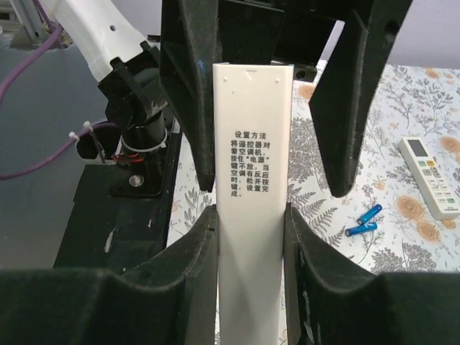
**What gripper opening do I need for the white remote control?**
1.4 inches

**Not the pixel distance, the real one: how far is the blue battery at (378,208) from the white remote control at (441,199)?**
3.7 inches

